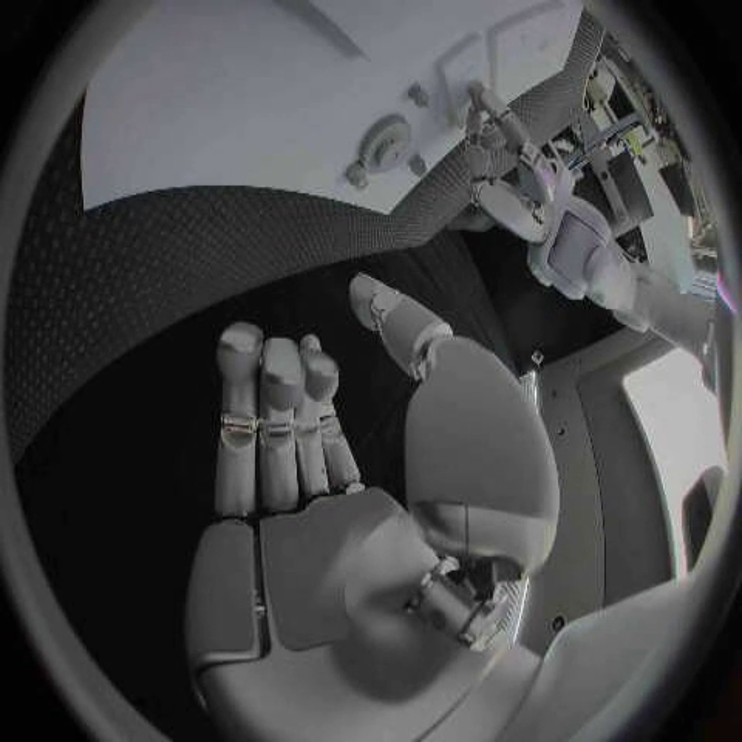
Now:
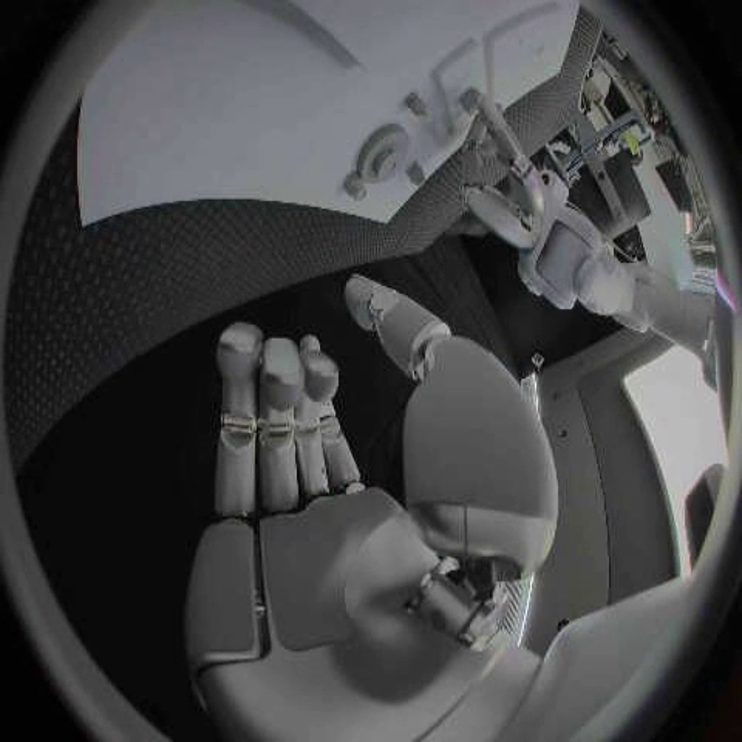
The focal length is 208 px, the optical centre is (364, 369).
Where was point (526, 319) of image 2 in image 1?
[526, 316]
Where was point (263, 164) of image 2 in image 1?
[265, 151]
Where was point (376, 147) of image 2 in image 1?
[378, 137]
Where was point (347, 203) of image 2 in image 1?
[348, 193]
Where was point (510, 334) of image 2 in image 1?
[510, 331]
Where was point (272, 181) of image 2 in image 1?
[274, 169]
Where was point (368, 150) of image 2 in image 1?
[370, 140]
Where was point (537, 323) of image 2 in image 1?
[537, 321]
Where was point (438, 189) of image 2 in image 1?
[439, 181]
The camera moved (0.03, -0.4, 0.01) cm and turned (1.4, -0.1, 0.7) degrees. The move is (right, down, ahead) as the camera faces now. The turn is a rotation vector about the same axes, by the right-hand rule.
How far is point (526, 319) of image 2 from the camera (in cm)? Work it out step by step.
Same point in image 1: (526, 316)
Lens distortion: too large to triangulate
Depth by eye ≈ 211.1 cm
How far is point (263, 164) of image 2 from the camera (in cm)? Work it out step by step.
Same point in image 1: (265, 151)
Lens distortion: too large to triangulate
Depth by eye ≈ 11.3 cm
